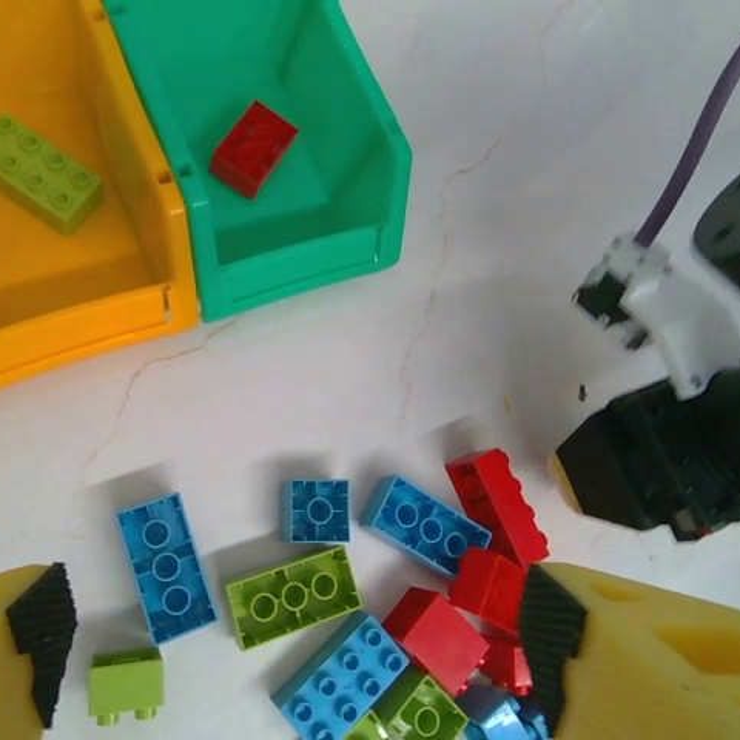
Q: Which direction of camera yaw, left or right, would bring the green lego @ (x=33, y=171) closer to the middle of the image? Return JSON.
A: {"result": "left"}
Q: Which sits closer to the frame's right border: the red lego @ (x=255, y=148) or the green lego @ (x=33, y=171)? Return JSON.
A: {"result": "the red lego"}
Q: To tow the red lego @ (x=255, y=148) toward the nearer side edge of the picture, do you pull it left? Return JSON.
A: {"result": "yes"}
